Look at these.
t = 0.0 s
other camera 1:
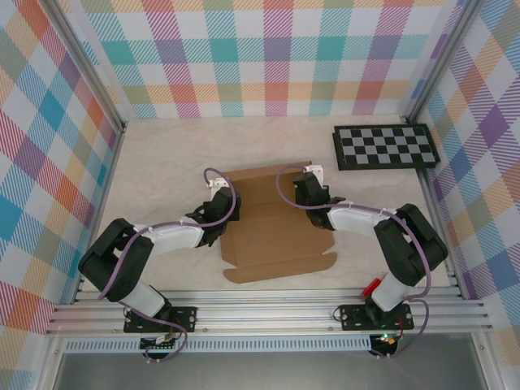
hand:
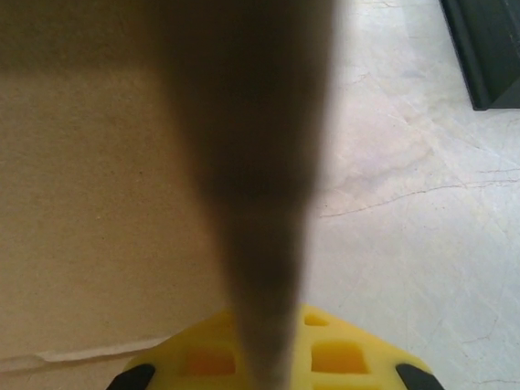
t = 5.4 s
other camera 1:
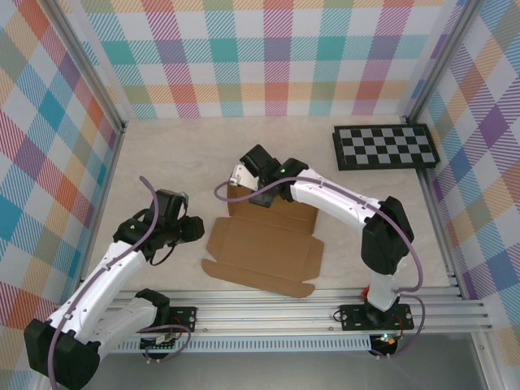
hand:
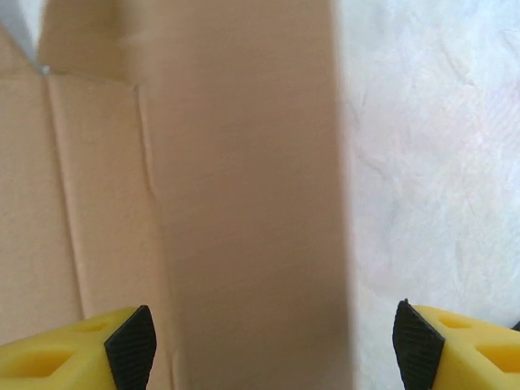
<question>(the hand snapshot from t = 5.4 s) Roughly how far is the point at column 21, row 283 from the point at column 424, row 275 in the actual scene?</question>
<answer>~31.7 cm</answer>
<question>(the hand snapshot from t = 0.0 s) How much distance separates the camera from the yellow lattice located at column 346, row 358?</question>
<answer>Its depth is about 7.1 cm.</answer>
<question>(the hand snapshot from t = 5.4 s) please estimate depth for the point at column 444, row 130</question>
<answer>About 32.8 cm.</answer>
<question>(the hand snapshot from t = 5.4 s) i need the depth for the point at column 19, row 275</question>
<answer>Depth: 19.5 cm.</answer>
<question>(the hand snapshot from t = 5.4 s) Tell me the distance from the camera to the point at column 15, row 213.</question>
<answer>19.2 cm, roughly.</answer>
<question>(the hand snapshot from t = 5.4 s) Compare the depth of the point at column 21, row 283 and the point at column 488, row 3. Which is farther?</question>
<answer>That's the point at column 488, row 3.</answer>
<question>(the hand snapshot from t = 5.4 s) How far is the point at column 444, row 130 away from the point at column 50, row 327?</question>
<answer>It's about 34.3 cm.</answer>
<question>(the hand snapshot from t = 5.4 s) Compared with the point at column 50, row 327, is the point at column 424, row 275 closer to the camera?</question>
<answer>nope</answer>
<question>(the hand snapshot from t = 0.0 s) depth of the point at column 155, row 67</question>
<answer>I'd estimate 19.4 cm.</answer>
